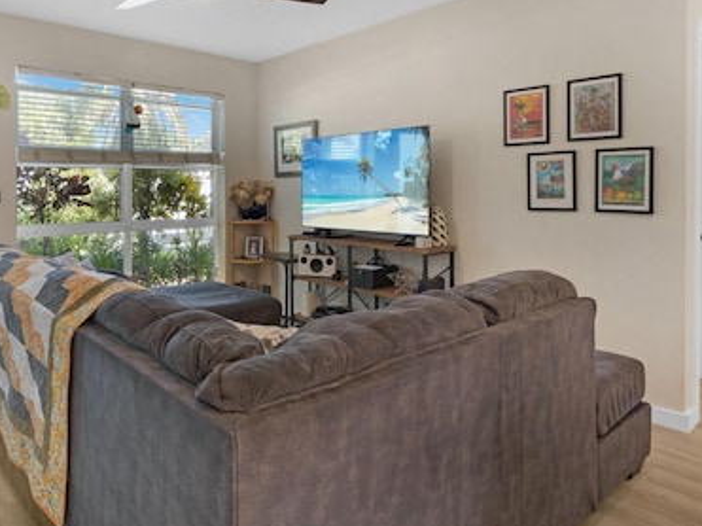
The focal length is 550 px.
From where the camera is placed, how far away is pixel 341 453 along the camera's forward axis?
3.66 ft

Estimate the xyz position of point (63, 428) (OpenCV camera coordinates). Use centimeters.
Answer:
(-82, 47, 151)

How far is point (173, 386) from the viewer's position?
43.1 inches

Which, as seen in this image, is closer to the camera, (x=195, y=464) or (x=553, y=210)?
(x=195, y=464)

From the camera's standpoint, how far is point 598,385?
216 cm

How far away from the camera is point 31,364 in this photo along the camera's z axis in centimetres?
173

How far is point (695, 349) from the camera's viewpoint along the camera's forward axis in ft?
10.0

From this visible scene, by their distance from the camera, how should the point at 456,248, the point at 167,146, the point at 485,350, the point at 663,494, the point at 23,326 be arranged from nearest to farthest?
the point at 485,350, the point at 23,326, the point at 663,494, the point at 456,248, the point at 167,146

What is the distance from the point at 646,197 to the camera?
2948 millimetres

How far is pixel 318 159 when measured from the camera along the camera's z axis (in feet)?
13.9

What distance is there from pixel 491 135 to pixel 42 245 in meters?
3.28

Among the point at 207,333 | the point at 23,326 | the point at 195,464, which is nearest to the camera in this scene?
the point at 195,464

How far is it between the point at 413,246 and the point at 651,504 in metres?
1.82

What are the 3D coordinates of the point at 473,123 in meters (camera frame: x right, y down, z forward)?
(0.78, -0.91, 3.60)

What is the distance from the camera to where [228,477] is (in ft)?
3.07

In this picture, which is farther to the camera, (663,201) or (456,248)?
(456,248)

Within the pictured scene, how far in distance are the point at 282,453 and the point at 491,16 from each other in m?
3.24

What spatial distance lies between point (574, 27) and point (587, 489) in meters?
2.38

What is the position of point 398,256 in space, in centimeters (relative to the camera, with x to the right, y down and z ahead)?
(33, -6, 415)

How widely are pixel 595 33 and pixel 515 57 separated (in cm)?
45

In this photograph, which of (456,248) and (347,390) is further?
(456,248)

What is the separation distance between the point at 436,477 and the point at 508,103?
263cm

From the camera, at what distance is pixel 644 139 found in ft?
9.66
